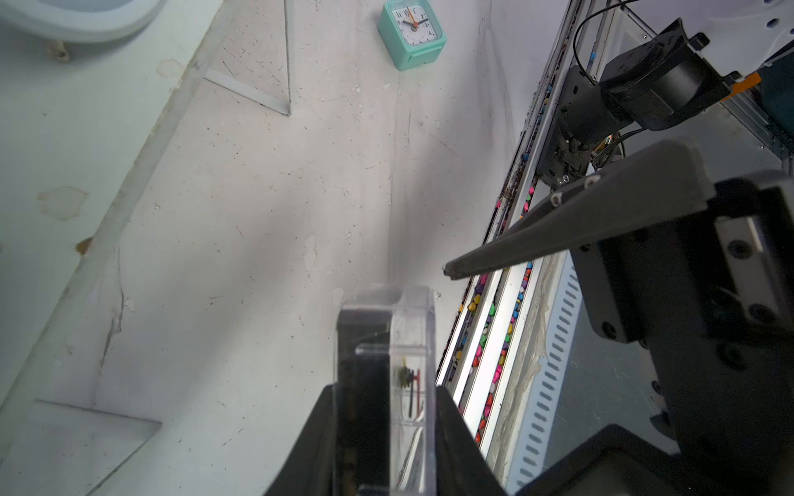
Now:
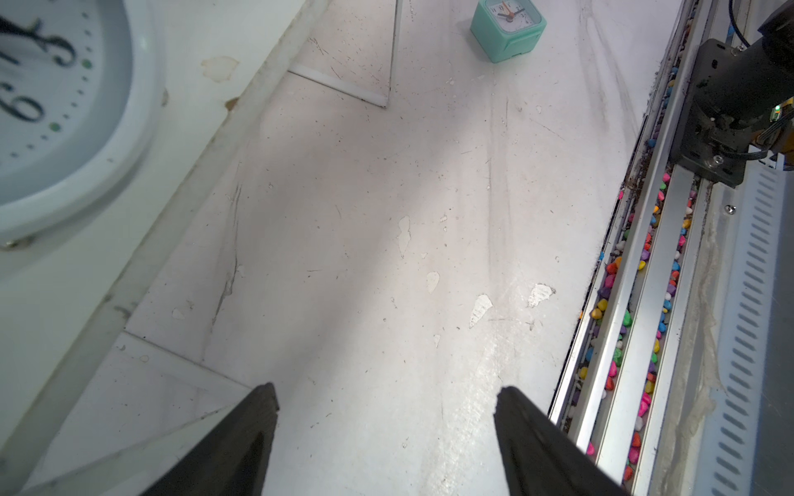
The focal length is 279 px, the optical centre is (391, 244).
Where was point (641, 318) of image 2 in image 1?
[502, 308]
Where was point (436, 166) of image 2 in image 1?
[341, 182]
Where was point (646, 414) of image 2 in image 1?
[497, 381]
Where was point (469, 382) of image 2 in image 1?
hidden
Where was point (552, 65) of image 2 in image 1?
[452, 77]
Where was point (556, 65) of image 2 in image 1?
[455, 79]
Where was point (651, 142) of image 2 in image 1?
[526, 156]
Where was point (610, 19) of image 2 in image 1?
[504, 33]
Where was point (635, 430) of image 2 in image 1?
[489, 393]
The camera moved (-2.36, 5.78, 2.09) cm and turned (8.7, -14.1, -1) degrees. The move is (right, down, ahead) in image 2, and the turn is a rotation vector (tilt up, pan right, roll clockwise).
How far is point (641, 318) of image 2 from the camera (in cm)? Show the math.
In image 1: (502, 308)
Lens distortion: small
With the camera's turn undone = (502, 308) rotated by (-8.7, 14.1, 1) degrees = (600, 371)
Disparity in y = 371 - 318 = 53 px
Pixels from centre = 371 - 244 = 127 px
Depth = (focal length * move down - pixels from centre * move ahead) / disparity = (279 * 5.78 - 127 * 2.09) / 53 = (1612.62 - 265.43) / 53 = 1347.19 / 53 = 25.4 cm
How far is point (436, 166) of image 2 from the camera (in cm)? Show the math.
In image 1: (341, 182)
Lens distortion: small
With the camera's turn undone = (341, 182) rotated by (-8.7, 14.1, 1) degrees = (411, 226)
Disparity in y = 226 - 166 = 60 px
Pixels from centre = 226 - 244 = -18 px
Depth = (focal length * move down - pixels from centre * move ahead) / disparity = (279 * 5.78 - (-18) * 2.09) / 60 = (1612.62 - (-37.62)) / 60 = 1650.24 / 60 = 27.5 cm
